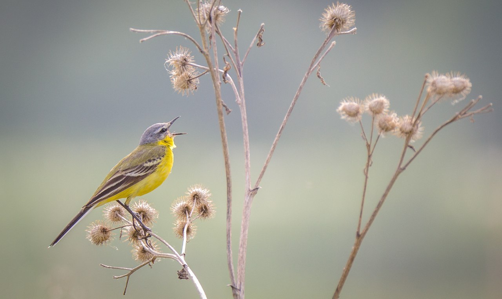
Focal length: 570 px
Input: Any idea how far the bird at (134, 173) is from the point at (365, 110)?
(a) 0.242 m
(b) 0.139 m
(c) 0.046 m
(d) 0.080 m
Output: a
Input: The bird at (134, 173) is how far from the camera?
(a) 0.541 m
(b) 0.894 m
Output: a
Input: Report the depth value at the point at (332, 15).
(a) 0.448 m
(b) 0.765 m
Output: a
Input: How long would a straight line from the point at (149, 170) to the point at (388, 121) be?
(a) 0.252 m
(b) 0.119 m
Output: a
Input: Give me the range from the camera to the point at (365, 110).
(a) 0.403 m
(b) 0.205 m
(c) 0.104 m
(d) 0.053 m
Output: a
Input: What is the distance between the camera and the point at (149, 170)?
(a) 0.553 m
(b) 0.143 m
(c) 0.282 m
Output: a
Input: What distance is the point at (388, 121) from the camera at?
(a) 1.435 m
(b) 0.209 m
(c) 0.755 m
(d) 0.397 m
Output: d
